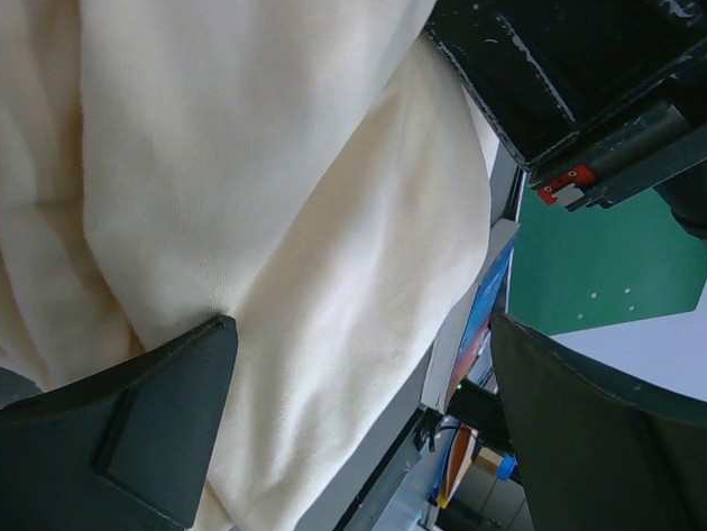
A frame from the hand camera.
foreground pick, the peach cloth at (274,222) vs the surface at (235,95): the surface at (235,95)
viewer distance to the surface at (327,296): 164 mm
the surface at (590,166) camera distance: 148 mm
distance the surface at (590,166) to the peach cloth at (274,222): 108 mm
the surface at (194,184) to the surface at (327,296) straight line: 69 mm
